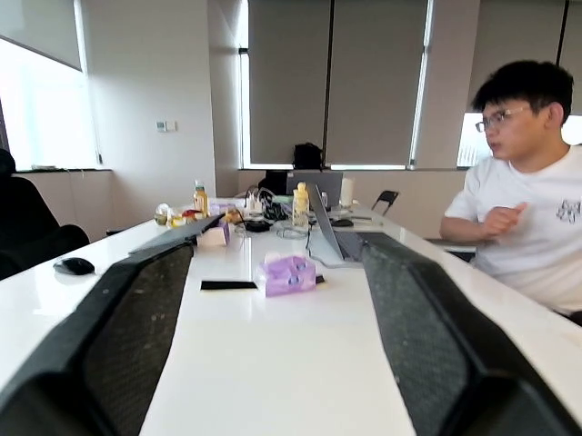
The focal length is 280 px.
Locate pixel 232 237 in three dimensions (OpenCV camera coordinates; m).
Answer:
(-0.187, 0.014, 1.031)

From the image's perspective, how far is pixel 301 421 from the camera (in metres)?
0.298

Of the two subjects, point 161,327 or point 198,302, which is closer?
point 161,327

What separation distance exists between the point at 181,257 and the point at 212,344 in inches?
14.82

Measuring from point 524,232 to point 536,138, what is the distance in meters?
0.267

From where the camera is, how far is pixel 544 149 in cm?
74.8

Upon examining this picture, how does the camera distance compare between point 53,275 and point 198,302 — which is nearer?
point 198,302

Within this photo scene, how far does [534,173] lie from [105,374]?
3.497ft

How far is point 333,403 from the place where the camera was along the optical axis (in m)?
0.321

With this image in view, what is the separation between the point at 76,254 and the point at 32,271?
0.133 m

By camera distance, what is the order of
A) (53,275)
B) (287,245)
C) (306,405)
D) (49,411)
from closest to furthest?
(49,411)
(306,405)
(53,275)
(287,245)

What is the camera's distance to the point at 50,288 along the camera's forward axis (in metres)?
0.602

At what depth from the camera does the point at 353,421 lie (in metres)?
0.300

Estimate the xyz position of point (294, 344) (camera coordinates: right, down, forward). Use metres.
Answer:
(0.018, 0.171, 0.424)

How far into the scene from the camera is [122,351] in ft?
0.207

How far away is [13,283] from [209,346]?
1.779 ft

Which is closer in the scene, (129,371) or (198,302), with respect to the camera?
(129,371)

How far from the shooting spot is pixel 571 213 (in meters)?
0.728

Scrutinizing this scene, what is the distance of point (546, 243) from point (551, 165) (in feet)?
0.712

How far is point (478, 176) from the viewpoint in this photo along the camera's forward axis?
95.6 centimetres

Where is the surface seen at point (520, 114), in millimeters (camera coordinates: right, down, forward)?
(621, -310, 717)

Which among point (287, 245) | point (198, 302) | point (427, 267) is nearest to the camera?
point (427, 267)

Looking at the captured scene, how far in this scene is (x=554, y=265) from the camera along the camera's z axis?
0.782m
